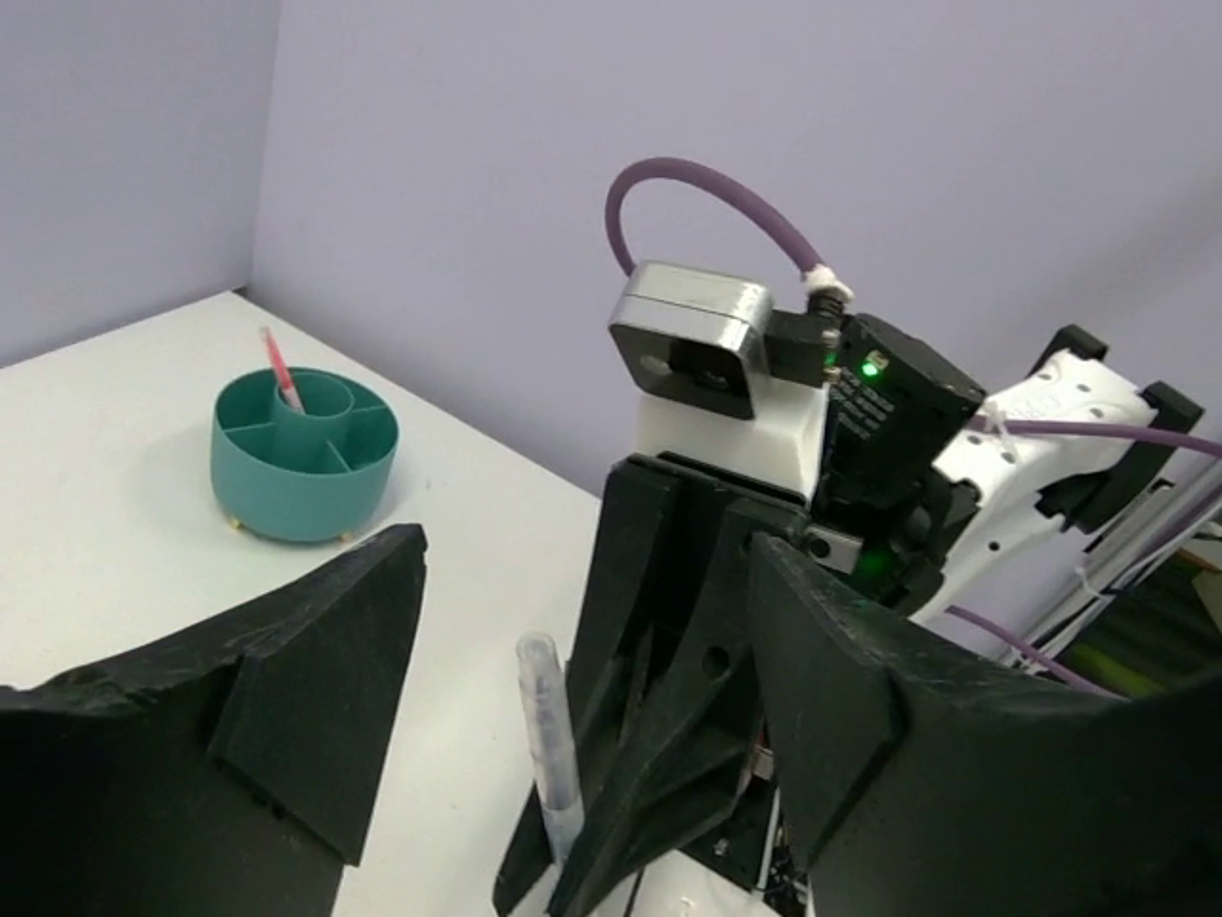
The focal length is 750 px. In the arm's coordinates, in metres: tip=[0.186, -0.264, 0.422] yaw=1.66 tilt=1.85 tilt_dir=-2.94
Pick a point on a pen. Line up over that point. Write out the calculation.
Pen: pixel (541, 736)
Going straight down, the gripper lands: below the image
Offset right in the image: about 0.010 m
Offset up in the image: about -0.005 m (measured in the arm's xy plane; from this camera angle, the point appears above the landing spot)
Image right, in the arm's axes = (cos(yaw), sin(yaw)) = (cos(1.66), sin(1.66)) = (-0.089, 0.996)
Image up, in the arm's axes = (-sin(yaw), cos(yaw)) = (-0.996, -0.089)
Move = offset right * image right + offset up * image up = 0.010 * (-0.089, 0.996) + (-0.005) * (-0.996, -0.089) = (0.004, 0.010) m
Goal = tip + move = (0.186, -0.264) + (0.004, 0.010) = (0.190, -0.254) m
Length of the move = sqrt(0.004^2 + 0.010^2) = 0.011 m
Lined up before moving (within 0.02 m)? 0.011 < 0.02, so yes
